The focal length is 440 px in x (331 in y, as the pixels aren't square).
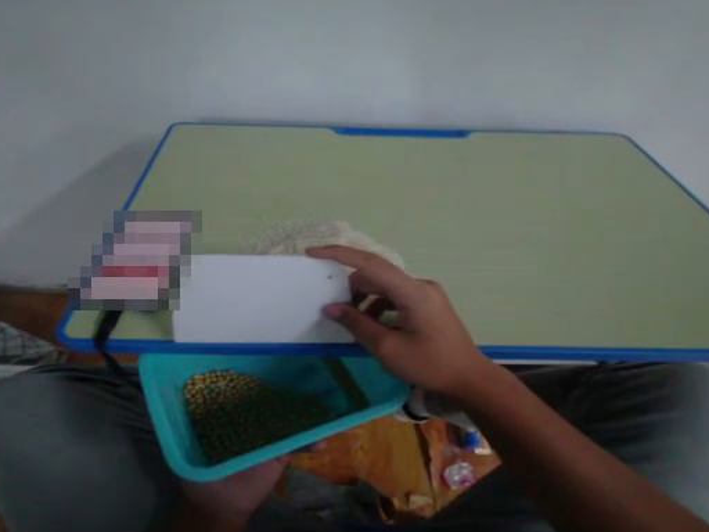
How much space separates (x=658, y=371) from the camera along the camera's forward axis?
1.672 feet

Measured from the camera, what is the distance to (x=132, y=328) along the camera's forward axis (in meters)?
0.322

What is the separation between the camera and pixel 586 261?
1.717ft

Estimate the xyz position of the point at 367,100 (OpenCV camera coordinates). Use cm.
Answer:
(1.5, -31.4, 62.8)

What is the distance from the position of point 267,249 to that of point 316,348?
14.2 cm

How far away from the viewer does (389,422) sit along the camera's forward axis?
94.7 cm

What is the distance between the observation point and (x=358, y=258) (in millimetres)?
286

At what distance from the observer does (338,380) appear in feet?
1.411

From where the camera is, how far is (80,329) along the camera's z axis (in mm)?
316

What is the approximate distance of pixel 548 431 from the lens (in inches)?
10.94

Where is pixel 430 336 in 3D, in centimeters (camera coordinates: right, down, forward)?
(4.6, 5.9, 27.7)

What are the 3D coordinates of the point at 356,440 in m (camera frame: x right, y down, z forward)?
(-0.002, 0.488, 0.920)

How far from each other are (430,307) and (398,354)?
4.4 cm

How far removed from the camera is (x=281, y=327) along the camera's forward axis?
31.4 cm
